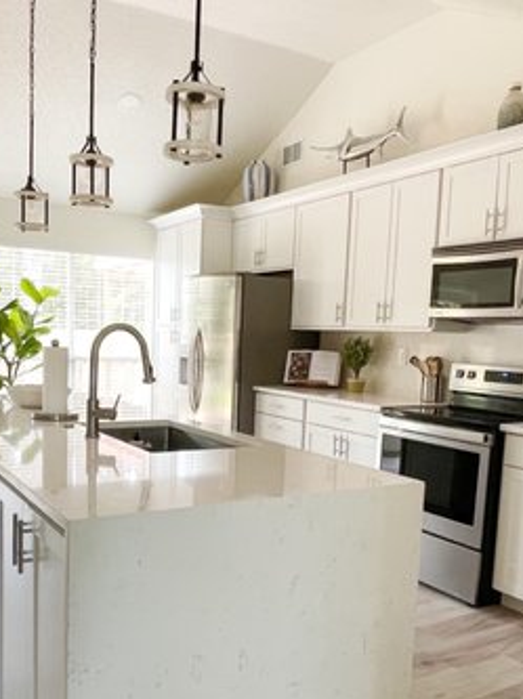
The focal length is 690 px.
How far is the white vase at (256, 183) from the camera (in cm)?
541.0
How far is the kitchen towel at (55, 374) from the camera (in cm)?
275.2
